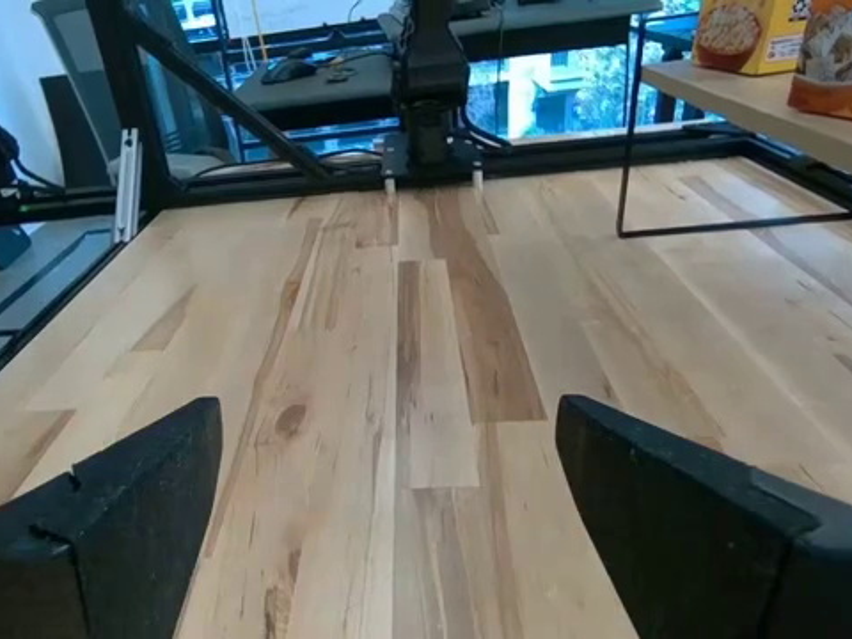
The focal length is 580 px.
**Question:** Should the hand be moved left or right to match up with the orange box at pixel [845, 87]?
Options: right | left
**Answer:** right

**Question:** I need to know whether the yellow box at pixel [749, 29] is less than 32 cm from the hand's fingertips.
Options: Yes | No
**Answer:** No

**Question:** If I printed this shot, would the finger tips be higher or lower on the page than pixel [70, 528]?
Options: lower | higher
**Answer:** higher

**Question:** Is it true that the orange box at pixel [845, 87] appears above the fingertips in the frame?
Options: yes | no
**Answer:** yes

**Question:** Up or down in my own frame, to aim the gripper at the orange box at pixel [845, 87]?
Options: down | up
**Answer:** up

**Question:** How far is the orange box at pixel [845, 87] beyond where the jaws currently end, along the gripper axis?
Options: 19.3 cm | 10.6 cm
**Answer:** 19.3 cm

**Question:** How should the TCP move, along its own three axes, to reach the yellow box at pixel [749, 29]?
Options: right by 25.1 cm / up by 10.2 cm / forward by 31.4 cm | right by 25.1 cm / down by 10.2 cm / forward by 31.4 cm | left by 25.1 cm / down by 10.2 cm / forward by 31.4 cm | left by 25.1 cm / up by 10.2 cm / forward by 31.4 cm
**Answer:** right by 25.1 cm / up by 10.2 cm / forward by 31.4 cm

